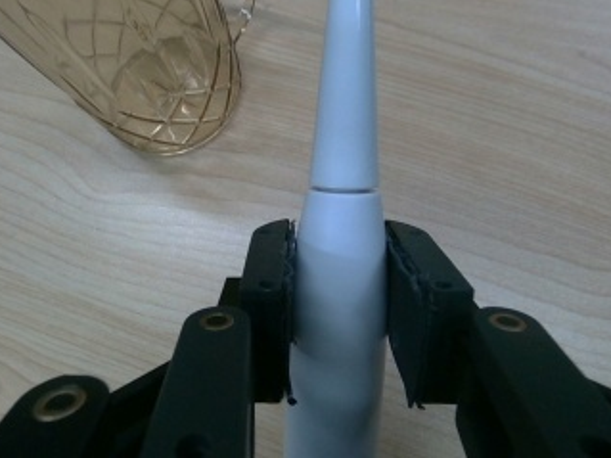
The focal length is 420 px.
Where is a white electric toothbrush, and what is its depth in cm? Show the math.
Pixel: (338, 347)
Opposite edges: (300, 226), (384, 231)
Size in pixels = sqrt((384 - 300)^2 + (231 - 226)^2) = 84 px
Actual size ≈ 1.8 cm
Depth = focal length * actual size / size in pixels = 420 * 1.8 / 84 = 9.0 cm
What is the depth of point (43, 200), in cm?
19.7
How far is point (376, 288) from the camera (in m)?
0.090
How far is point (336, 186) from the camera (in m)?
0.088
